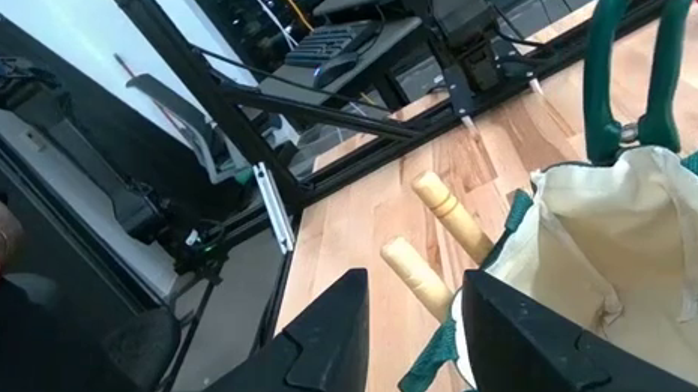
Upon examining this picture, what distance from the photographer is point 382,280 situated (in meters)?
0.56

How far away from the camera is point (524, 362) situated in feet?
0.23

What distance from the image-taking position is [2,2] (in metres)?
2.89

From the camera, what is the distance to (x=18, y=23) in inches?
116.69

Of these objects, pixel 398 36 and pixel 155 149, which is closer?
pixel 398 36

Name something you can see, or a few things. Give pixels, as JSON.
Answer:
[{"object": "shears", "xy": [662, 71]}]

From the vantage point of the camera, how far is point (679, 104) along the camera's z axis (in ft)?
1.60

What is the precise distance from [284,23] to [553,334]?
3.77 metres

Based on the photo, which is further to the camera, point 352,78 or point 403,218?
point 352,78

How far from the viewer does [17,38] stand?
286.3 cm

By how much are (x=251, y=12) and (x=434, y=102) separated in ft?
10.19

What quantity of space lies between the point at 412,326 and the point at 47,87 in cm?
62.6

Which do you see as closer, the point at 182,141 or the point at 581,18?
the point at 581,18

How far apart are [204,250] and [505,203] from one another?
23.42 inches

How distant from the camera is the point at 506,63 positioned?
0.73 metres

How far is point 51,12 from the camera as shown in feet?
10.07

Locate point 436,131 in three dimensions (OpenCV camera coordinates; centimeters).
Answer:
(13.5, -10.0, 74.7)

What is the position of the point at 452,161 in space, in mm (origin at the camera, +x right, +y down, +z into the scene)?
(144, -48, 668)
